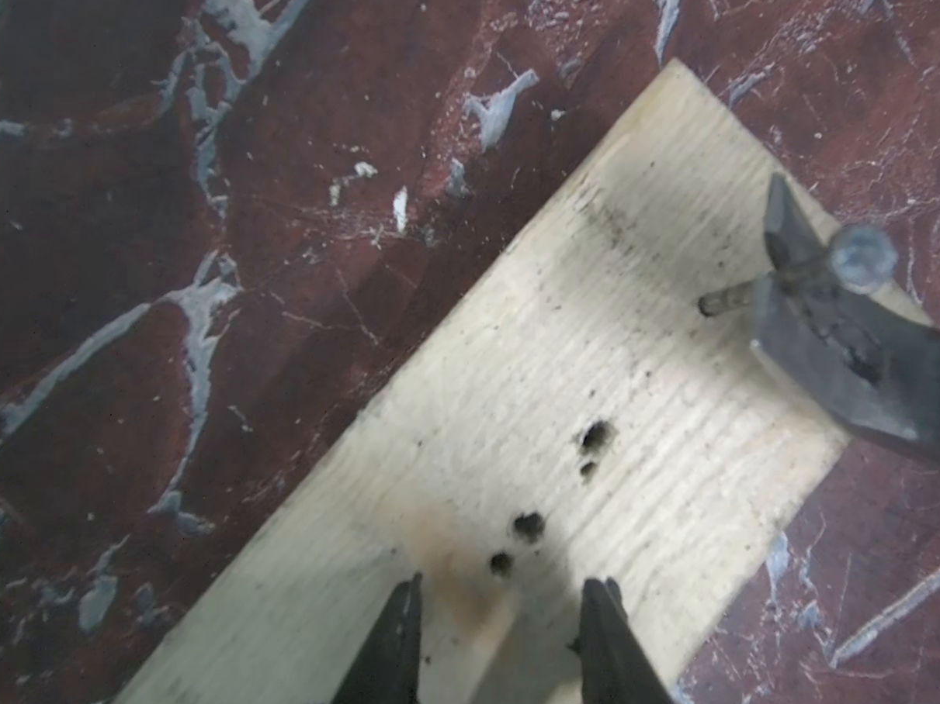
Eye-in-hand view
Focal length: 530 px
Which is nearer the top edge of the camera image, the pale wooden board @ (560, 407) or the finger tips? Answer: the pale wooden board @ (560, 407)
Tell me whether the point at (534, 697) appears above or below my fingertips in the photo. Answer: below
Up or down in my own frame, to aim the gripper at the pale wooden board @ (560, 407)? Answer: up
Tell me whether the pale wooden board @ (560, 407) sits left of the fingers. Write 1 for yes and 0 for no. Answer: 0
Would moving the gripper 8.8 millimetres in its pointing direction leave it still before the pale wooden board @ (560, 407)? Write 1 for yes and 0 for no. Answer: 1
